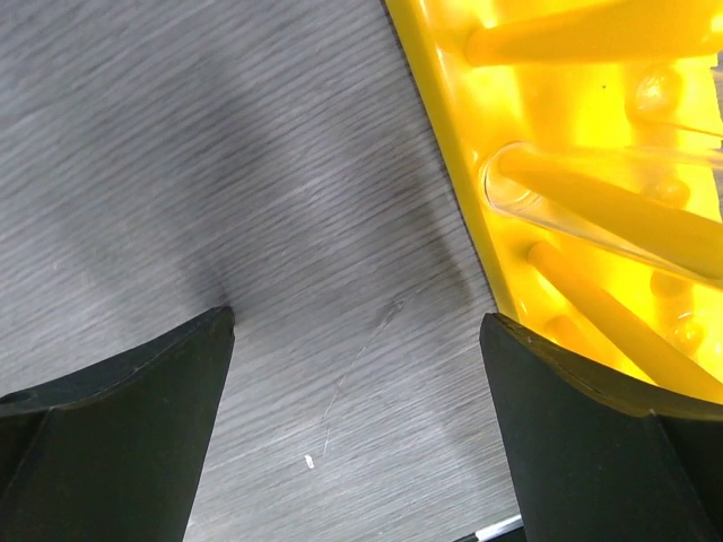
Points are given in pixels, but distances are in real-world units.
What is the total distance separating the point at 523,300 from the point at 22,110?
0.16m

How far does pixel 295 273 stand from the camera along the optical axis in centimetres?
14.8

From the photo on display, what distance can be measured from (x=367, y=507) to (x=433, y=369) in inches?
3.35

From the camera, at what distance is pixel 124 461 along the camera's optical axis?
8.5cm

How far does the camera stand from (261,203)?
0.14 meters

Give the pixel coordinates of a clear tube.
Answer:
(565, 208)

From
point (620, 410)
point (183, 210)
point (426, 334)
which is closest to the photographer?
point (620, 410)

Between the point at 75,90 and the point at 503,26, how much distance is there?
11.3 centimetres

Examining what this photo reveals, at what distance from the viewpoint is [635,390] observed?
0.08m

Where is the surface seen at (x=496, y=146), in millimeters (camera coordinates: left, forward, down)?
(-39, 128, -36)

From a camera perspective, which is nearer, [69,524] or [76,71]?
[69,524]

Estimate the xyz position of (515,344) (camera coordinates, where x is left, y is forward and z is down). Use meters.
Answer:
(-0.041, 0.118, 0.020)

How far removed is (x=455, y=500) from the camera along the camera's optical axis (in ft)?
0.71

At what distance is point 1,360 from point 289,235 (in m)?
0.11

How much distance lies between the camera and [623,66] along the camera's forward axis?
122 millimetres

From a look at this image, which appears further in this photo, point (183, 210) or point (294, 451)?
point (294, 451)

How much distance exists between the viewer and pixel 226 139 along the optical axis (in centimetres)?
12.6

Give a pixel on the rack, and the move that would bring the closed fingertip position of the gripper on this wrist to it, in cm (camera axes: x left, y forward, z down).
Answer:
[589, 102], offset (-6.8, -2.4, -6.6)

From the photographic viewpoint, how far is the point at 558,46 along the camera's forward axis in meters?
0.10
